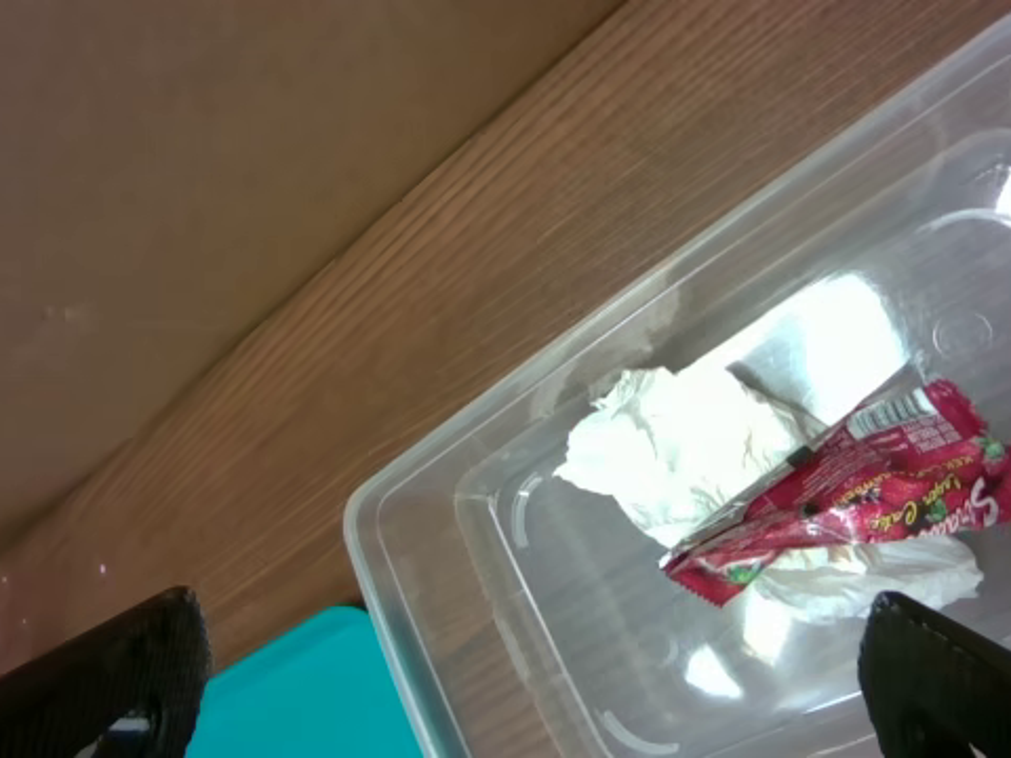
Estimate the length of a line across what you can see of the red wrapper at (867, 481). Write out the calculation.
Physical size ≈ 11.5 cm
Edge pixels: (698, 533), (1000, 442)
Size in the image = √((1000 − 698)² + (533 − 442)²) = 315 px
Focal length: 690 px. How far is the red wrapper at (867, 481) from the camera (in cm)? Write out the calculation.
Depth = focal length × physical size / size in the image = 690 × 11.5 / 315 = 25.2 cm
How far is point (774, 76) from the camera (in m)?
0.328
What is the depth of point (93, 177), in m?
0.320
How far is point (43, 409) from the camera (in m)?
0.469
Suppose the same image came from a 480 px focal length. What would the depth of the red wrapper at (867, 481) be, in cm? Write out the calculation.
Depth = focal length × physical size / size in the image = 480 × 11.5 / 315 = 17.5 cm
